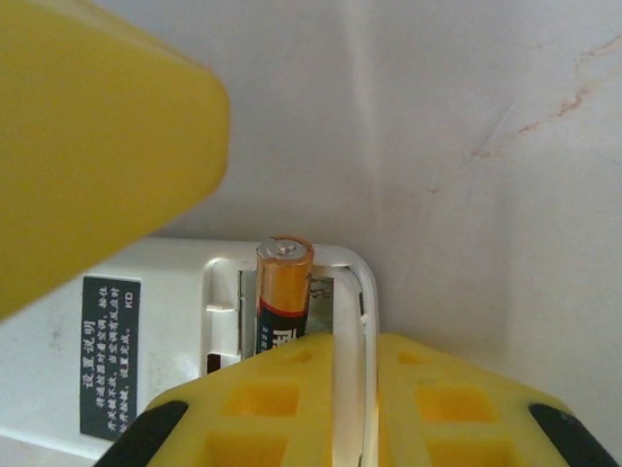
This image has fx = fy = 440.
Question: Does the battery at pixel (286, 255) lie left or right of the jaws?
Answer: left

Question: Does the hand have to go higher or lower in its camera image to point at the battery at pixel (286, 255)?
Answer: up

